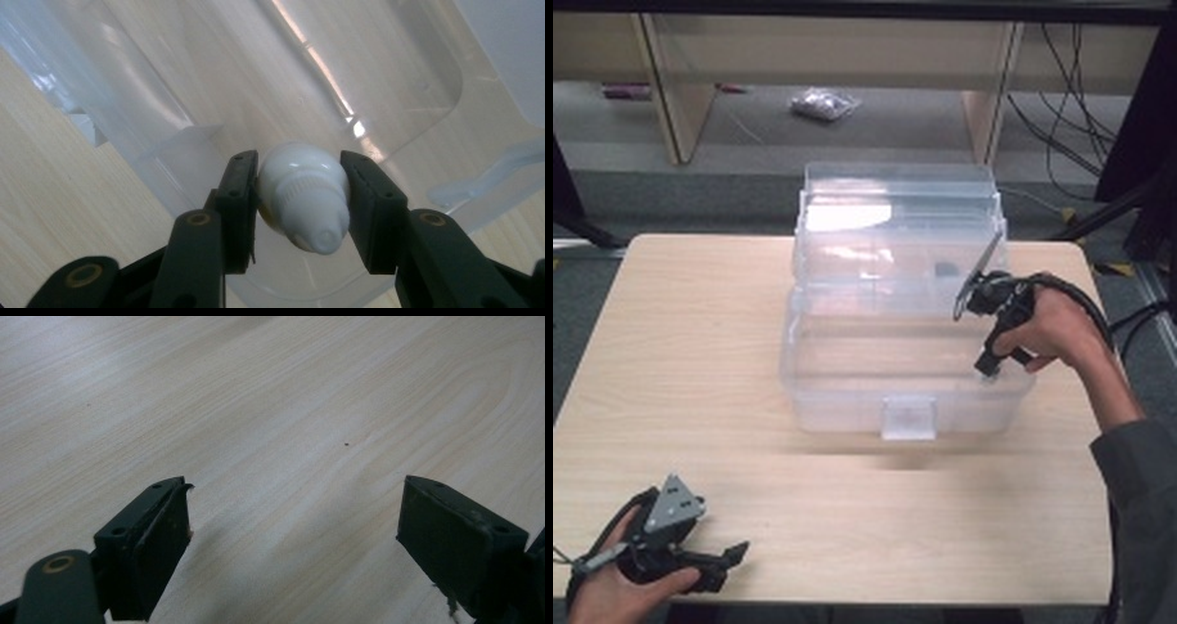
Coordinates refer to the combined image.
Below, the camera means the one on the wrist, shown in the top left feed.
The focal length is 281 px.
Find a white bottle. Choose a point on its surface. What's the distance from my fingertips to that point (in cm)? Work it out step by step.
Where the fingertips would meet: pixel (293, 170), depth: about 11.2 cm
White bottle: pixel (304, 191), depth: about 7.7 cm
Ahead = object depth - fingertip depth = 7.7 - 11.2 = -3.5 cm
Right of the fingertips: about 0.0 cm
Down from the fingertips: about 0.4 cm
Total distance = sqrt(ahead^2 + right^2 + down^2) = sqrt((-3.5)^2 + 0.0^2 + 0.4^2) = 3.5 cm
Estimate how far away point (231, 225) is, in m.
0.08
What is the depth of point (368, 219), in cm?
7.8
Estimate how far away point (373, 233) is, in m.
0.08
